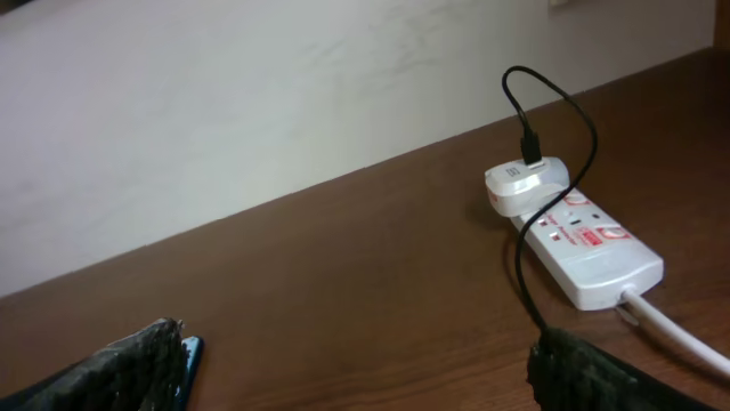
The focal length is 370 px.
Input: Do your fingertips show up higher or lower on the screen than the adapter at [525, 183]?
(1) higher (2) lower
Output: (2)
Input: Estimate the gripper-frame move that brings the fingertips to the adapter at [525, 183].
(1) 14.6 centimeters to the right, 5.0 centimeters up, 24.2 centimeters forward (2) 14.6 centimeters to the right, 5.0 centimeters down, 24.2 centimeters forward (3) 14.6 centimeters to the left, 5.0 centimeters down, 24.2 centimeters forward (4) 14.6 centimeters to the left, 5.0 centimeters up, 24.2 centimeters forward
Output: (2)
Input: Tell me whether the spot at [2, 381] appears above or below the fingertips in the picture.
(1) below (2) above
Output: (1)
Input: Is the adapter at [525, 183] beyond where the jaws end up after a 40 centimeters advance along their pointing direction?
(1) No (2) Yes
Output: (1)
